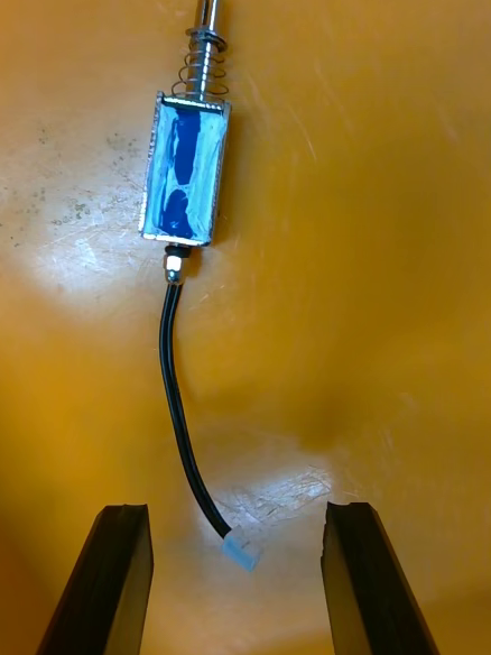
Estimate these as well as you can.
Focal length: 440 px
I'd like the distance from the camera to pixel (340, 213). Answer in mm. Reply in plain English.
Its depth is about 104 mm.
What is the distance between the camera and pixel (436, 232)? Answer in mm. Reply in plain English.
The camera is 105 mm from pixel (436, 232).
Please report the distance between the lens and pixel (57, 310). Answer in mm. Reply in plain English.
The camera is 114 mm from pixel (57, 310).
